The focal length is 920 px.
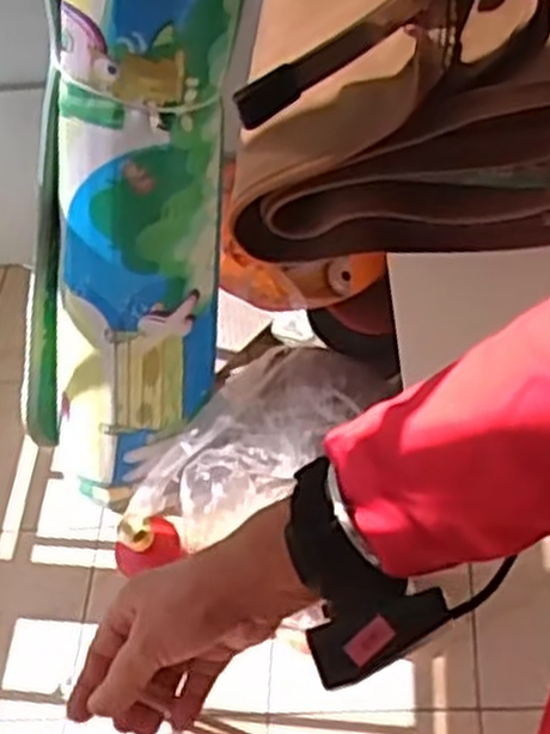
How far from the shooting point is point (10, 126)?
4.980 feet

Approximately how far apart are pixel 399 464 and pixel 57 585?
3.859 ft

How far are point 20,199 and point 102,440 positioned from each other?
54.6cm

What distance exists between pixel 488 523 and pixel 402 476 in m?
0.042

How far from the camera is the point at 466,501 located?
38.8cm

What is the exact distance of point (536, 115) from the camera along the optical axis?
2.005 feet

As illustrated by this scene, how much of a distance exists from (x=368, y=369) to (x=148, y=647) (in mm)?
972

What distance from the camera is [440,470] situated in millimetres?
391

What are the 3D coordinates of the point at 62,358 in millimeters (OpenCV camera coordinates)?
(-292, -15, 1311)

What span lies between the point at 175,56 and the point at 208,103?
0.082 metres

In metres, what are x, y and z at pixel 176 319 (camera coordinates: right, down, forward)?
(-0.129, -0.066, 1.251)

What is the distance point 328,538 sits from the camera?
0.442 meters

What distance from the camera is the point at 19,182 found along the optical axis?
1.638 meters

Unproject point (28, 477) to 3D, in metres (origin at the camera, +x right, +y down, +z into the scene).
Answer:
(-0.404, 0.181, 1.572)

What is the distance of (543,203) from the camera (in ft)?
2.158

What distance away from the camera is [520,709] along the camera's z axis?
127.2 centimetres

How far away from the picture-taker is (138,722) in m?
0.524
